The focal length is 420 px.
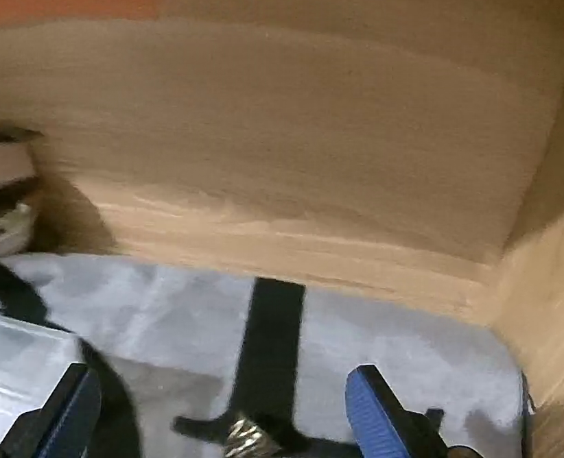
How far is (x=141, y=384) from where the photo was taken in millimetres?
246

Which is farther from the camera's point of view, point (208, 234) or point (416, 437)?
point (208, 234)

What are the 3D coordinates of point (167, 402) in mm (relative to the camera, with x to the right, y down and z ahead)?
(-69, 107, 241)

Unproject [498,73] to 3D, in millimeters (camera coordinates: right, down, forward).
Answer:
(168, -120, 279)

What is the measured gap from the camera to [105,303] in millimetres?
294

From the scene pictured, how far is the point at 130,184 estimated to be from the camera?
0.350 metres

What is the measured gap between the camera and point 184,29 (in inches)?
11.09

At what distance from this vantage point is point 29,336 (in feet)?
0.578

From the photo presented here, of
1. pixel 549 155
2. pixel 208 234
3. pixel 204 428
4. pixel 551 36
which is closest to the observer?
pixel 204 428

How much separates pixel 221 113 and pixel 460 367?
259 millimetres

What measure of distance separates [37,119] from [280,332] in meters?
0.274

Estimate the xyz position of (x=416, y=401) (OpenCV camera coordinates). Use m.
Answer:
(0.098, 0.117, 0.269)

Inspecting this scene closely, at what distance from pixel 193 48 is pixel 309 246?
19.1cm

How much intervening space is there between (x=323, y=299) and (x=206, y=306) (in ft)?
0.301

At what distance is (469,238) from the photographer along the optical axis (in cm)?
35.2

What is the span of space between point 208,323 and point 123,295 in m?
0.071

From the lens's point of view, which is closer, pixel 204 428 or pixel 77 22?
pixel 204 428

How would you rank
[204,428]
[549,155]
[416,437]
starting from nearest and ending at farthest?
[416,437] < [204,428] < [549,155]

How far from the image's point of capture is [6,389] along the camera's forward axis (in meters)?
0.208

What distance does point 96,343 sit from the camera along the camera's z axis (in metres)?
0.263

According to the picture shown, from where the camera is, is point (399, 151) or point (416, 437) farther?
point (399, 151)

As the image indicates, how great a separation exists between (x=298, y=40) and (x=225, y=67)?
5.7 cm

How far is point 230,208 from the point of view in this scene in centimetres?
35.7
